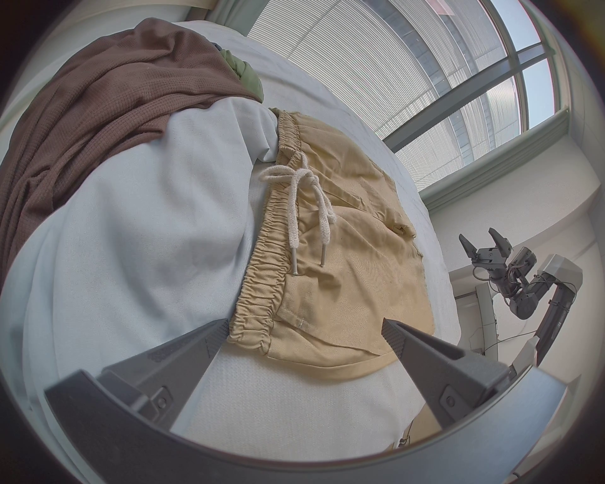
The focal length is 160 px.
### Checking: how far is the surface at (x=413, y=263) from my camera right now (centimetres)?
about 35.6 centimeters

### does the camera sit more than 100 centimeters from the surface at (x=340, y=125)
no

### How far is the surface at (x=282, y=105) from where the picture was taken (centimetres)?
about 26.4 centimeters

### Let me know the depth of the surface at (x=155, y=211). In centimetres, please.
about 6.1 centimeters

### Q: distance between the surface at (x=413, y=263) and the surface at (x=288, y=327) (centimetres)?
about 38.1 centimeters

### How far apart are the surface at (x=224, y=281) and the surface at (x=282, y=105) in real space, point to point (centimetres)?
about 34.7 centimeters

